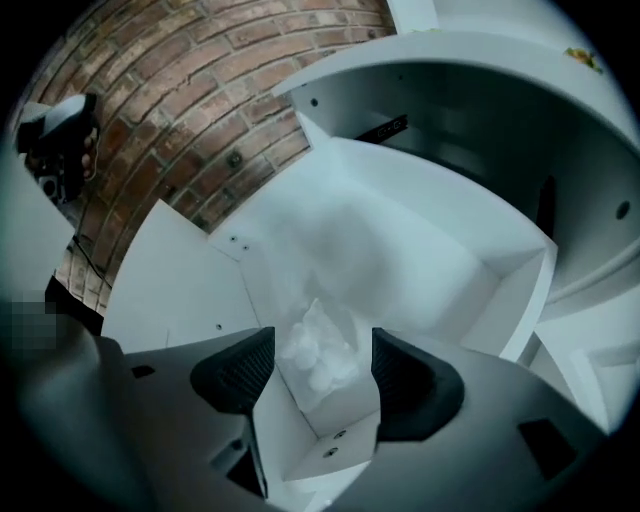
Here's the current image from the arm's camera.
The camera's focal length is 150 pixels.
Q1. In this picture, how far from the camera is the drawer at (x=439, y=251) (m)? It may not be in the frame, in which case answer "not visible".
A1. approx. 0.155 m

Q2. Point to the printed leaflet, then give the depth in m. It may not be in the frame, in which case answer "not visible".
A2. not visible

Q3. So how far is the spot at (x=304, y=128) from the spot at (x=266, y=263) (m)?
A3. approx. 0.247 m

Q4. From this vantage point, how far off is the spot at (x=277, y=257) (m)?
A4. approx. 0.254 m

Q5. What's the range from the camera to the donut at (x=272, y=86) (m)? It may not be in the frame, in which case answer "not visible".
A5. not visible

